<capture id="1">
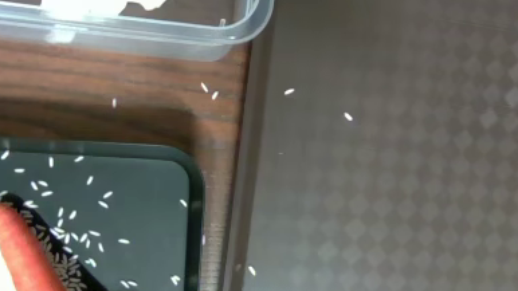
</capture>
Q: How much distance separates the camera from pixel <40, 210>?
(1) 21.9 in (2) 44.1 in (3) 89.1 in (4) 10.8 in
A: 4
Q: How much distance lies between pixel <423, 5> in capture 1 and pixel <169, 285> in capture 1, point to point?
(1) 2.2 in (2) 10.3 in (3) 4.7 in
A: 2
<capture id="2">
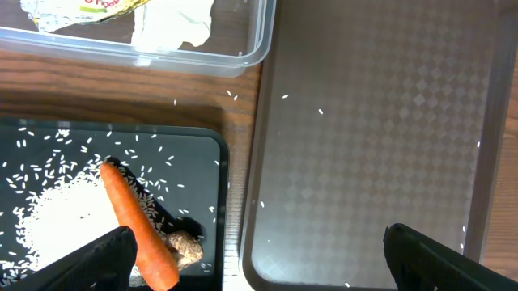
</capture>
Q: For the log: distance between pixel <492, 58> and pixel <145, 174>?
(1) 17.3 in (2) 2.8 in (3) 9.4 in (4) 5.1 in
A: 1
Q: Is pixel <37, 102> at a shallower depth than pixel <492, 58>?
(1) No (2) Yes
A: 2
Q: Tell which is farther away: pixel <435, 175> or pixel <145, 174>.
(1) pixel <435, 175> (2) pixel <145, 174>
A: 1
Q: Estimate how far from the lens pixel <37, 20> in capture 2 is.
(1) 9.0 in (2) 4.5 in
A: 1
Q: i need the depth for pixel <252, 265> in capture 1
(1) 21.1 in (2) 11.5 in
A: 2
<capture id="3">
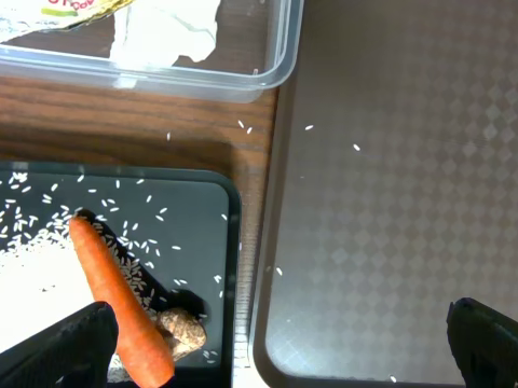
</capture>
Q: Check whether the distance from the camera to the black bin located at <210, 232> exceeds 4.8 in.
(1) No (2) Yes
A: 2
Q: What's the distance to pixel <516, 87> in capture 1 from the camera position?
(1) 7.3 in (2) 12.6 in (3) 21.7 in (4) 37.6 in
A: 2
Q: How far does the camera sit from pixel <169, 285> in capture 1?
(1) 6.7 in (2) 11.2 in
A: 2
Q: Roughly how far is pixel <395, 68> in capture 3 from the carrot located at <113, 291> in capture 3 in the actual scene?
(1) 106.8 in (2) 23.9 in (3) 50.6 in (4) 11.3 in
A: 4
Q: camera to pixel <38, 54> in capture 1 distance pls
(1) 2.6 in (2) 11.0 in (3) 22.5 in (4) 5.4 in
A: 2
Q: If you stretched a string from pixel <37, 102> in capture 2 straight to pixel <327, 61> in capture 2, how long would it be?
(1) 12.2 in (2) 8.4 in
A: 1
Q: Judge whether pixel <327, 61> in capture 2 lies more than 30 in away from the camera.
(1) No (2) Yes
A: 1
